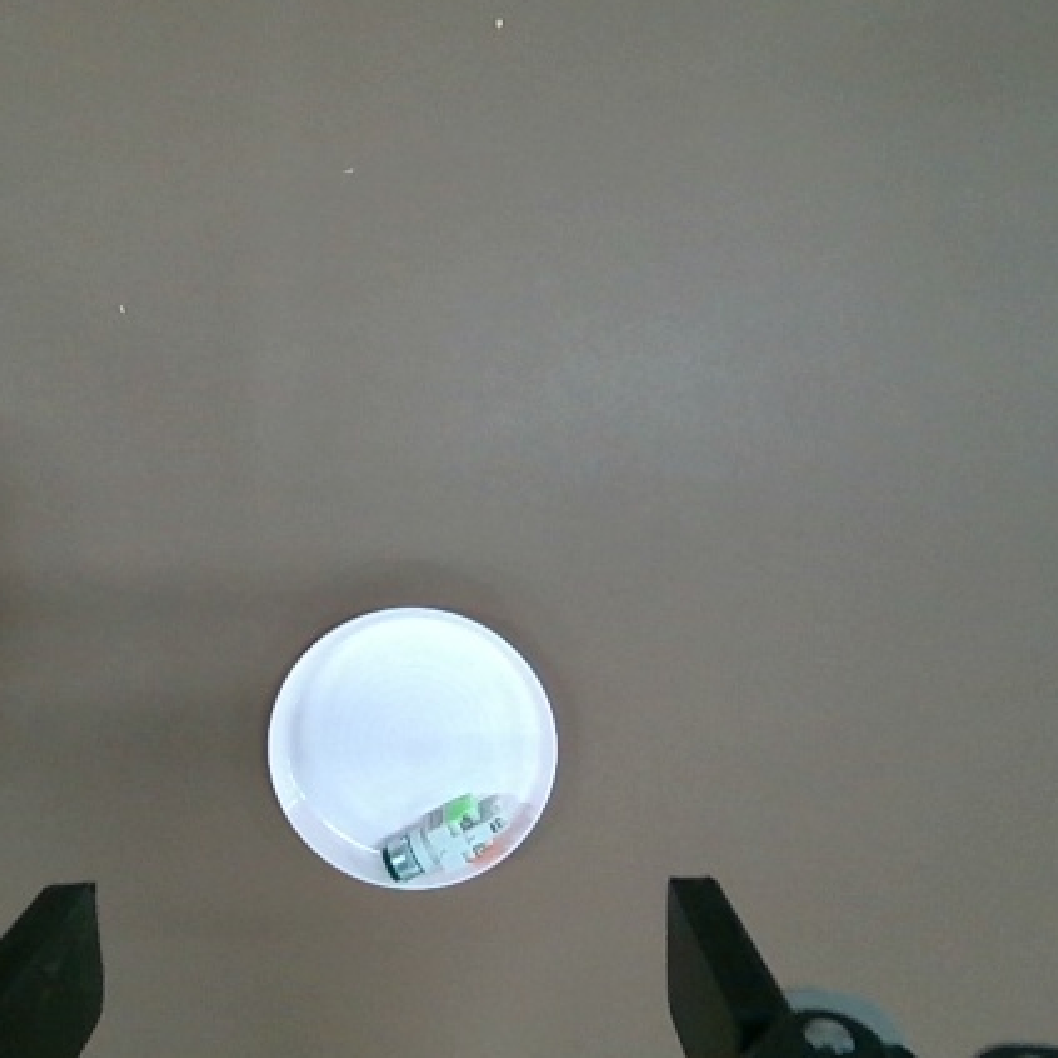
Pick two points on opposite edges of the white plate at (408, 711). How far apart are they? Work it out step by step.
Real size ~ 18.5 cm
Edges: (268, 749), (556, 749)
Apparent size = 556 - 268 = 288 px
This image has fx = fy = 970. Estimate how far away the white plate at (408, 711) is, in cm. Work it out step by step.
Depth = focal length * real size / apparent size = 970 * 18.5 / 288 = 62.3 cm
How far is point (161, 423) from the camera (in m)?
0.62
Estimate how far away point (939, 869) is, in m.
0.63
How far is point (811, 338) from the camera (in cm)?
60.7
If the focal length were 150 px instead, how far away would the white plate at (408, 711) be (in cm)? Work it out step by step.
Depth = focal length * real size / apparent size = 150 * 18.5 / 288 = 9.6 cm
